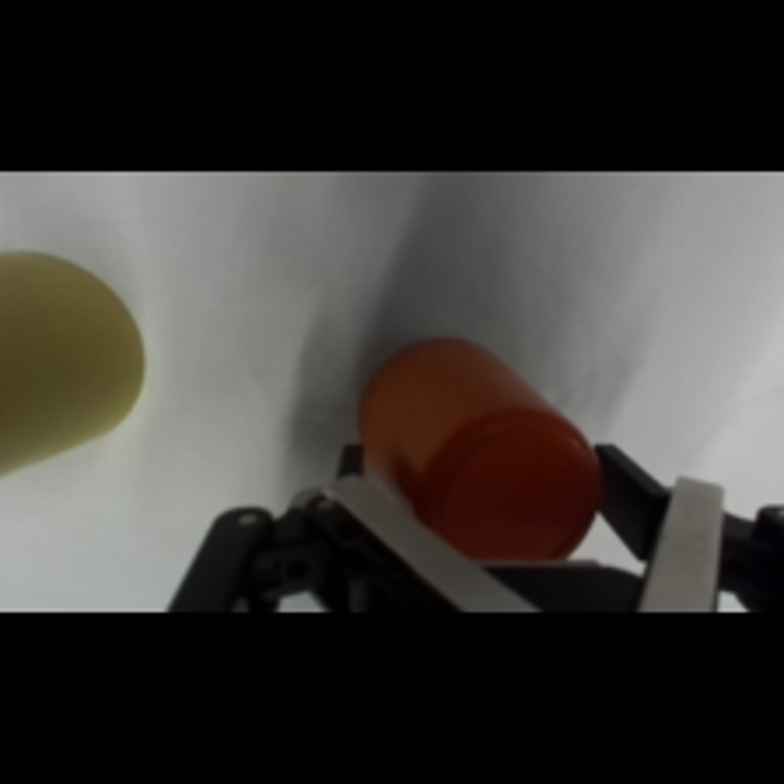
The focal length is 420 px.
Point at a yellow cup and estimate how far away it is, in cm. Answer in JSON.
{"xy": [71, 355], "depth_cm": 13.3}
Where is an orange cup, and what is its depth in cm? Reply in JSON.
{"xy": [481, 460], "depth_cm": 11.5}
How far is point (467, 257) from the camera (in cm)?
18.3
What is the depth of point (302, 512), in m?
0.11
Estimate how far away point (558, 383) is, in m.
0.20
